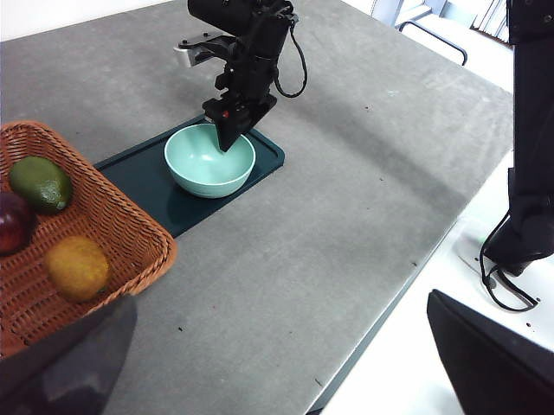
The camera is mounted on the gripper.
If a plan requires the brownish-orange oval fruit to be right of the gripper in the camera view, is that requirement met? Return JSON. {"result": "no"}
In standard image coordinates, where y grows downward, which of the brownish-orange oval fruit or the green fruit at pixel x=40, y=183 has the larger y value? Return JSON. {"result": "the brownish-orange oval fruit"}
